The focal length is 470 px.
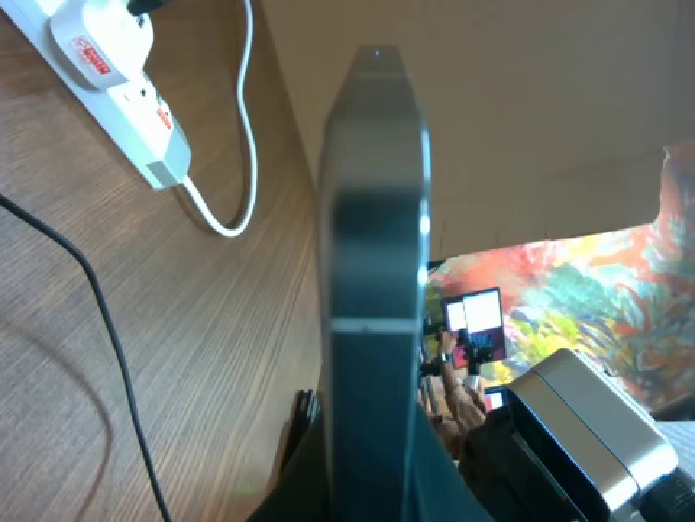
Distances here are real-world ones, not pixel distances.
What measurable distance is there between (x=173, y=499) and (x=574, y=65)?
0.841m

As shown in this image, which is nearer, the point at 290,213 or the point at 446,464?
the point at 446,464

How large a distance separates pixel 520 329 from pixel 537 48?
2.020m

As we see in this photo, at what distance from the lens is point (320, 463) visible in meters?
0.068

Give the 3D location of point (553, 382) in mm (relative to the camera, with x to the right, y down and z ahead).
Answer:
(60, 35, 133)

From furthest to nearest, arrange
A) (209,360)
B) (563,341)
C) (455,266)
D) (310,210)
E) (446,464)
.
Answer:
(563,341) > (455,266) > (310,210) > (209,360) > (446,464)

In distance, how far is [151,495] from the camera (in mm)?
340

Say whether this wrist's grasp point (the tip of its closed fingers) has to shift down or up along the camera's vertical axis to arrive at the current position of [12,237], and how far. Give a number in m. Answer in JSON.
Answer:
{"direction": "up", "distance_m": 0.047}

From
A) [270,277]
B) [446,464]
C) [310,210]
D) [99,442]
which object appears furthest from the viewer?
[310,210]

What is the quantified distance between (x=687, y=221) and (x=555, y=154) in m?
2.034

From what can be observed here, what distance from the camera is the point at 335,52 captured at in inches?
30.84

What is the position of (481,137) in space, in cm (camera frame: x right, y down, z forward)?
(24.4, -22.5, 84.2)

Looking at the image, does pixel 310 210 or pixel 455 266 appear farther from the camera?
pixel 455 266

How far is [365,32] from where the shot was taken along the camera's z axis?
2.507 feet

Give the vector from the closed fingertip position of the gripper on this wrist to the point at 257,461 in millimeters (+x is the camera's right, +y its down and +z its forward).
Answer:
(-100, 182, 413)

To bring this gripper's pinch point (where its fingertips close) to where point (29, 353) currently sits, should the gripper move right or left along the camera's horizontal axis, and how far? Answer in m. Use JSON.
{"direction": "left", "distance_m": 0.178}

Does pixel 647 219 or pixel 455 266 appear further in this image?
pixel 455 266

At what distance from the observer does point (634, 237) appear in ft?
7.761

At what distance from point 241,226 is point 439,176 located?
46.9cm

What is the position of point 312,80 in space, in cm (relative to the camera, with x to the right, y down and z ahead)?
(-6.0, -30.9, 81.0)

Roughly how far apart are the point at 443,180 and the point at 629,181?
1.228ft

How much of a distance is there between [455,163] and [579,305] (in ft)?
6.515

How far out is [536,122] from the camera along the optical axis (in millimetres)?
829

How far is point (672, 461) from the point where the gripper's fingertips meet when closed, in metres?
0.079

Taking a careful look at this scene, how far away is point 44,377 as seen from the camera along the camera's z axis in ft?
0.886

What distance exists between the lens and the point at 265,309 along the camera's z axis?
594 mm

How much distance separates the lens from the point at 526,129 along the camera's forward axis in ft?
2.740
